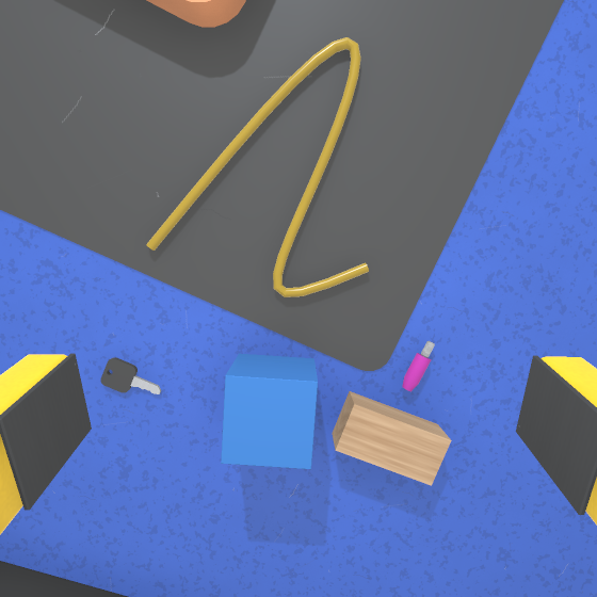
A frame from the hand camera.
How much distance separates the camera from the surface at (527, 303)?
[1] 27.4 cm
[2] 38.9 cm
1
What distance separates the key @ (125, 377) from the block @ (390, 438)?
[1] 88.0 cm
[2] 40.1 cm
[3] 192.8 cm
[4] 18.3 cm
4
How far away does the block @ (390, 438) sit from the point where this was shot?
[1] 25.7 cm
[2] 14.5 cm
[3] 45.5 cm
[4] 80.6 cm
1
